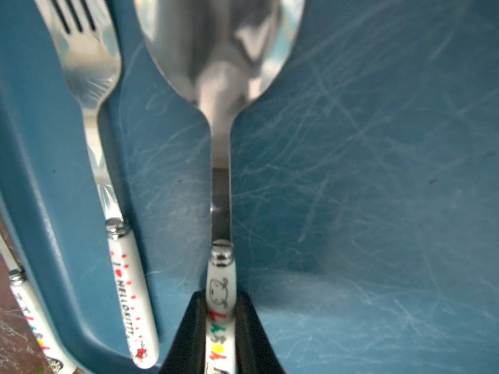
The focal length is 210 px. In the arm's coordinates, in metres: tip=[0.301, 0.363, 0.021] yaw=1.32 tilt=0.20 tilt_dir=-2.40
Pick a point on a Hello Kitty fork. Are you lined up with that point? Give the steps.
Hello Kitty fork: at (89, 64)
Where the gripper would land: (223, 304)
Error right in the image: about -0.042 m
Error up in the image: about 0.090 m
Image right, in the arm's axes = (cos(yaw), sin(yaw)) = (cos(1.32), sin(1.32)) = (0.248, 0.969)
Image up, in the arm's axes = (-sin(yaw), cos(yaw)) = (-0.969, 0.248)
Move = error right * image right + error up * image up = -0.042 * (0.248, 0.969) + 0.090 * (-0.969, 0.248) = (-0.098, -0.018) m
Goal = tip + move = (0.301, 0.363) + (-0.098, -0.018) = (0.203, 0.345) m
Distance to move = sqrt((-0.098)^2 + (-0.018)^2) = 0.100 m
Lined up (within 0.02 m)? 0.100 >= 0.02, so no
